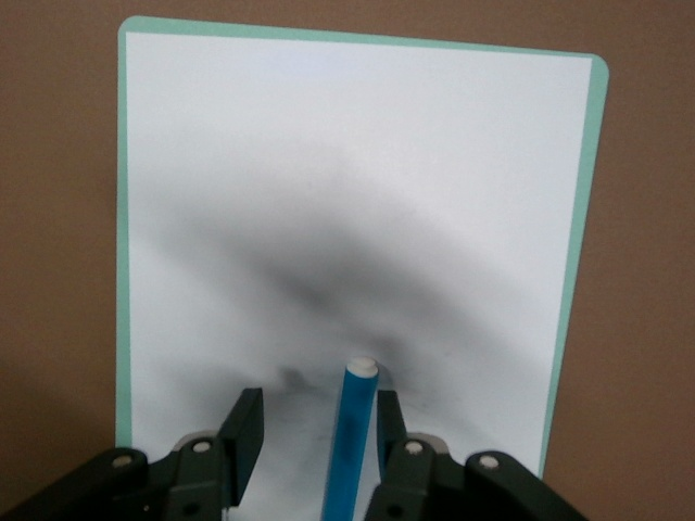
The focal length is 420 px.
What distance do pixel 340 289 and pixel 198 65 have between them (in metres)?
0.123

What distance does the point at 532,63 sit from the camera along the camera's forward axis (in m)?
0.189

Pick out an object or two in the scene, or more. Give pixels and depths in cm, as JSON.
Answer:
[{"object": "marker", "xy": [350, 440], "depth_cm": 20.2}]

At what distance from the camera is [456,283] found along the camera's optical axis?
203 mm

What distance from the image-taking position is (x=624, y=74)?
0.191 metres

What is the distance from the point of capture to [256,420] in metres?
0.151

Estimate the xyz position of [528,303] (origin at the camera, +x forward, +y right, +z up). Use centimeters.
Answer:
(20.3, 8.6, -2.0)

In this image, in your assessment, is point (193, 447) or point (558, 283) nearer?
point (193, 447)

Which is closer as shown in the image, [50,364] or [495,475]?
[495,475]

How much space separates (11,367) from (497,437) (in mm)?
252

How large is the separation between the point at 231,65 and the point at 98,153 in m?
0.077

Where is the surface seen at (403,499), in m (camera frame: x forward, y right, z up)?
(0.090, 0.012, -0.051)

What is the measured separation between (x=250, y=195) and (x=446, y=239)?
95 millimetres

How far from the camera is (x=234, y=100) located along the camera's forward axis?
0.194 m

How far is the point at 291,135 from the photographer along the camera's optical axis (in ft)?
0.640

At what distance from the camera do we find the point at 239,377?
0.691 ft

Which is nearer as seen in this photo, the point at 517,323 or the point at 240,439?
the point at 240,439

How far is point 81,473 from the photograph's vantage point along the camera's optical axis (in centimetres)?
10.5
